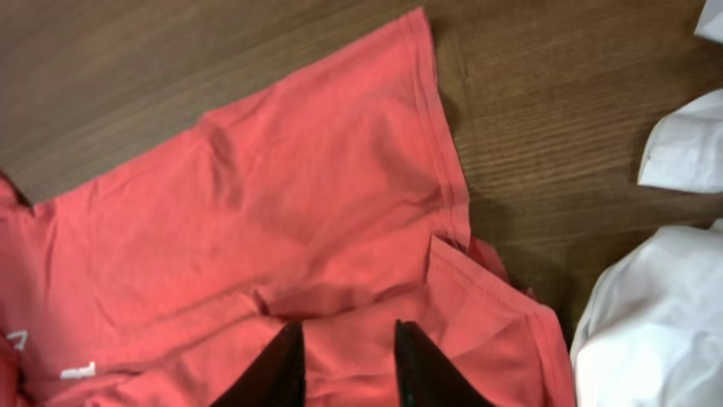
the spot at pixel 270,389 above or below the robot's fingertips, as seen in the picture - below
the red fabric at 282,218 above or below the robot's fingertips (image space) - above
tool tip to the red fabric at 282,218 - 0.171 m
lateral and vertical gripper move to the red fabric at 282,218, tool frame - left 0.053 m / down 0.045 m
